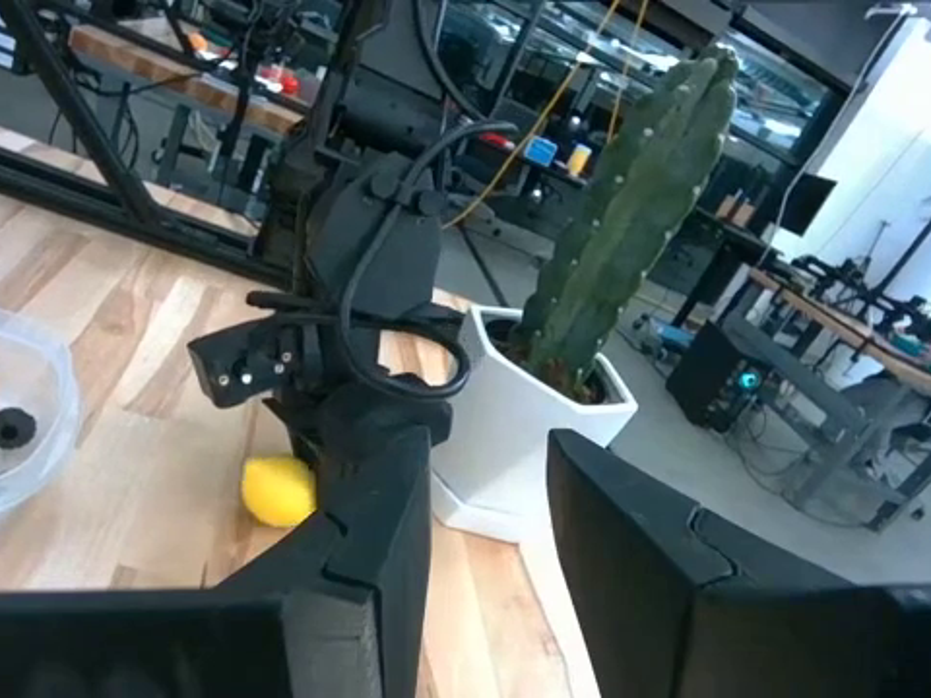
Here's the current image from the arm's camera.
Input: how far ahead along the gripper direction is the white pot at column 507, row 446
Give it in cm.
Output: 29.9 cm
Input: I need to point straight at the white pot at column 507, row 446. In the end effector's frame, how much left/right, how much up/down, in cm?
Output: 3.3 cm right, 16.8 cm down
